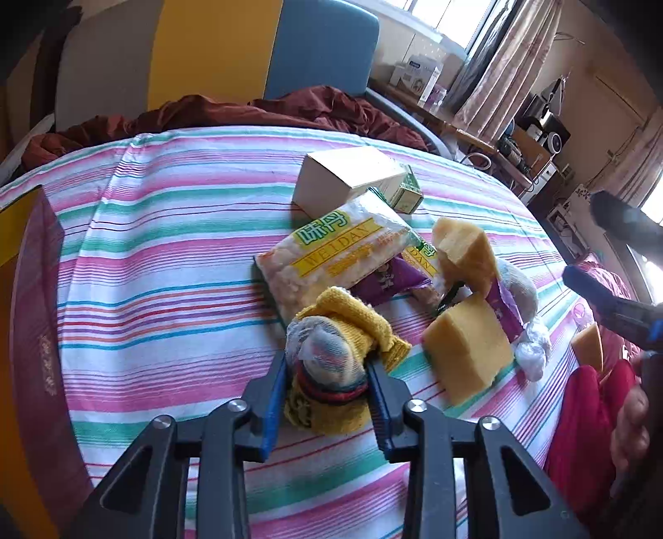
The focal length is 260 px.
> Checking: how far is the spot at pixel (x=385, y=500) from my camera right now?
107 mm
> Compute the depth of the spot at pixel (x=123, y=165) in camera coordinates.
189 mm
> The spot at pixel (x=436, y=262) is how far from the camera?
204 mm
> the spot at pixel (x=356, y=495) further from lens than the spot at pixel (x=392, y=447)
yes
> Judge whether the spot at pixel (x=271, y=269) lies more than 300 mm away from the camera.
no
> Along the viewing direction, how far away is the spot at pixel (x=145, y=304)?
130 mm
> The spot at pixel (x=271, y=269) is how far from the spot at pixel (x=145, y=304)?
85 mm
